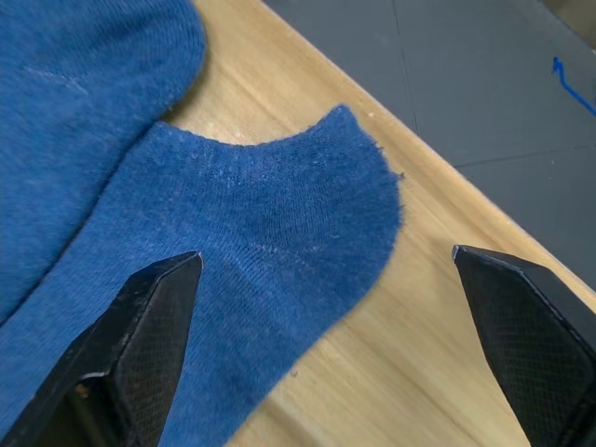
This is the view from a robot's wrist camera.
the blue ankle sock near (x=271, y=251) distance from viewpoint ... 121 mm
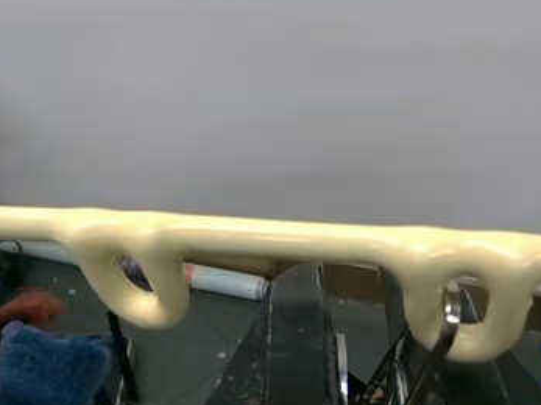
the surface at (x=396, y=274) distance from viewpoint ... 69 mm
